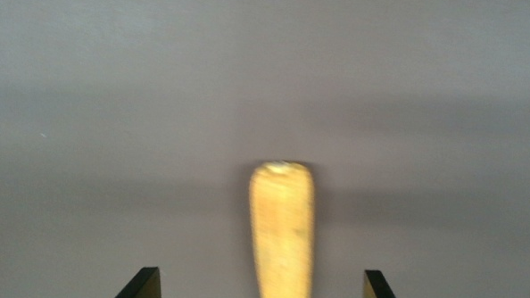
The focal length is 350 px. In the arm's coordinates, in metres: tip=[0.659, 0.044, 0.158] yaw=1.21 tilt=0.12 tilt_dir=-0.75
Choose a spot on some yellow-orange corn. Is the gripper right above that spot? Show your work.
Yellow-orange corn: at (280, 186)
Where the gripper would land: (278, 196)
Error right in the image ≈ 0.002 m
Error up in the image ≈ 0.007 m
Image right, in the arm's axes = (cos(yaw), sin(yaw)) = (cos(1.21), sin(1.21)) = (0.353, 0.936)
Image up, in the arm's axes = (-sin(yaw), cos(yaw)) = (-0.936, 0.353)
Move = error right × image right + error up × image up = 0.002 × (0.353, 0.936) + 0.007 × (-0.936, 0.353) = (-0.006, 0.004) m
New position = tip + move = (0.659, 0.044) + (-0.006, 0.004) = (0.653, 0.048) m
Length of the move = √((-0.006)² + 0.004²) = 0.007 m
Lined up (within 0.02 m)? 0.007 < 0.02, so yes
